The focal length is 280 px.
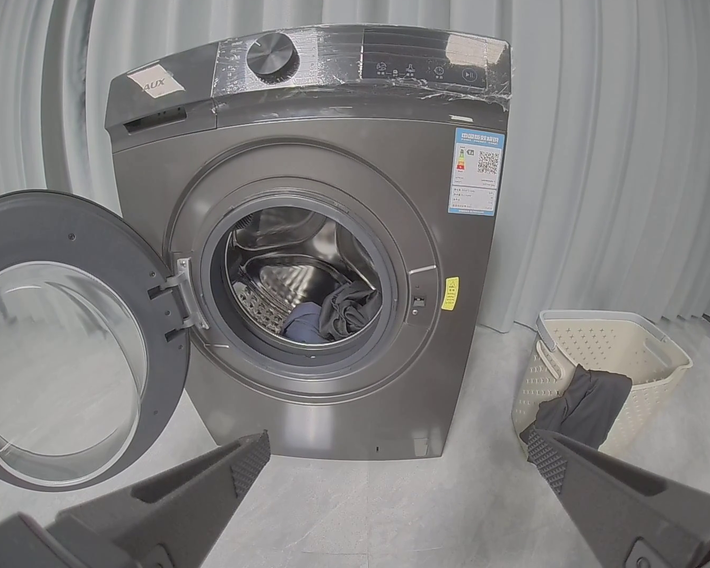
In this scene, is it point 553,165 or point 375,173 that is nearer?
point 375,173

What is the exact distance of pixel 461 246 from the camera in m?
0.37

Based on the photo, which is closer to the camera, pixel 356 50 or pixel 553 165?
pixel 356 50

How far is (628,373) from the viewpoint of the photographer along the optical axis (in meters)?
0.55

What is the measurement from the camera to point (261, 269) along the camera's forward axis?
0.78 metres

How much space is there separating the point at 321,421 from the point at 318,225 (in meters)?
0.45

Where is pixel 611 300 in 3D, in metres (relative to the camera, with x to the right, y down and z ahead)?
(1.213, 0.066, 0.980)

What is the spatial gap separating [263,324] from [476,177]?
57.2 cm

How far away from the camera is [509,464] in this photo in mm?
567

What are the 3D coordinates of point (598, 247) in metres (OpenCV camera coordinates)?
(1.009, -0.169, 0.884)

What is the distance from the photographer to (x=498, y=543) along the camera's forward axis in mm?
393

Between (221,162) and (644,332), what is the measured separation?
3.438 feet

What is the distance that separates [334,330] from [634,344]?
0.85 meters

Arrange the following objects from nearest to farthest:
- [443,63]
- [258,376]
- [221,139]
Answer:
[443,63], [221,139], [258,376]

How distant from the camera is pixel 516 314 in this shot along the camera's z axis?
1.11 meters

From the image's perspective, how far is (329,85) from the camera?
0.29 m

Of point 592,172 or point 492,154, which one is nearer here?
point 492,154

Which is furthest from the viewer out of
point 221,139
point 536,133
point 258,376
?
point 536,133

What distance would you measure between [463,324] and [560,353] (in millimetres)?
257

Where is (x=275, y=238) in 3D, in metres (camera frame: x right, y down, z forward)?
(-0.209, -0.119, 0.717)

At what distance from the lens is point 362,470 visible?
0.61 meters

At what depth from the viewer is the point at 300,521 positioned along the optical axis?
492mm

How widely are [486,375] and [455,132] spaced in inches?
33.29
